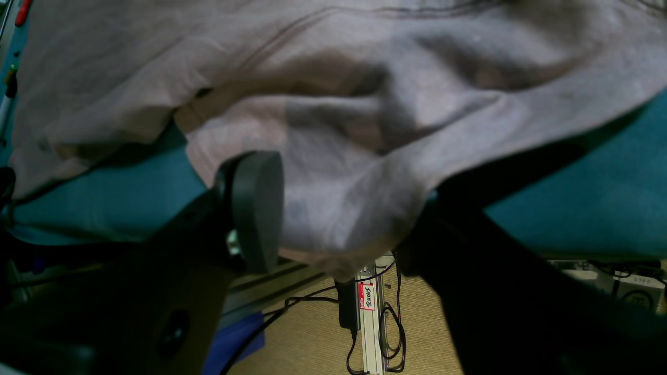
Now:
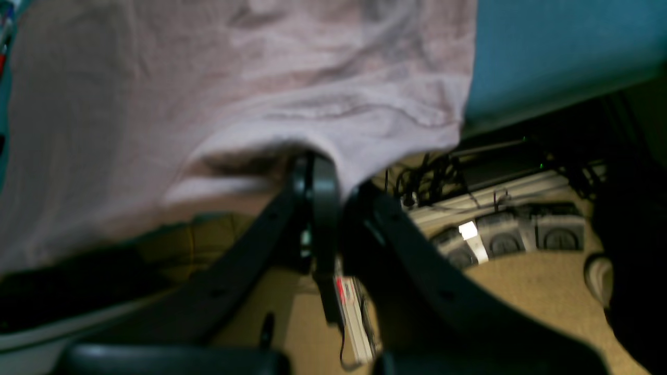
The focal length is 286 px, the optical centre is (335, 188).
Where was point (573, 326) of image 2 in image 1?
out of view
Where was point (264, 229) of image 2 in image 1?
on the gripper
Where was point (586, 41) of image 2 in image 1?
out of view
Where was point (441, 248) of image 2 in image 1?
hidden
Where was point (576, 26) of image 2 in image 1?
out of view
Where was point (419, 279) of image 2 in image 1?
on the gripper
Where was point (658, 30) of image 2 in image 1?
out of view
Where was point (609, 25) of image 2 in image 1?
out of view
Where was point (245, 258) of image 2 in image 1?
on the gripper
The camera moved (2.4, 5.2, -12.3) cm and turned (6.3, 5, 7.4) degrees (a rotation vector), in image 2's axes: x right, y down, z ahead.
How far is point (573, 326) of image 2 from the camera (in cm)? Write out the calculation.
Match in image 1: out of view, so can't triangulate
Depth ≈ 78.0 cm
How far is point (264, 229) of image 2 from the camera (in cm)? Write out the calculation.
Match in image 1: it moves with the camera, so can't triangulate
Depth ≈ 7.8 cm
